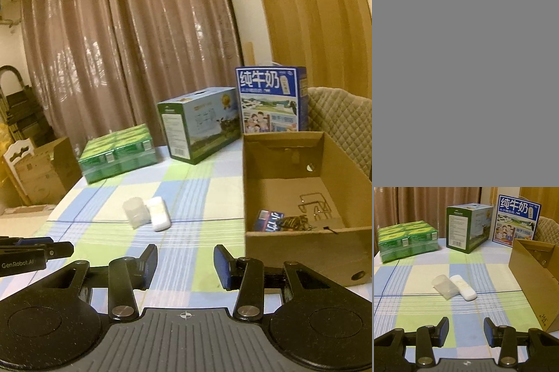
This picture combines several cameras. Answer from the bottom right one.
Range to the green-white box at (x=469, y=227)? 567 millimeters.
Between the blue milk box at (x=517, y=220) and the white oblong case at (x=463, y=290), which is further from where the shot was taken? The blue milk box.
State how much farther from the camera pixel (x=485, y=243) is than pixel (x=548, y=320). 459 millimeters.
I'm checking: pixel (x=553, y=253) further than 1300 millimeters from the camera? No.
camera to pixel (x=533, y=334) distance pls 84 millimeters.
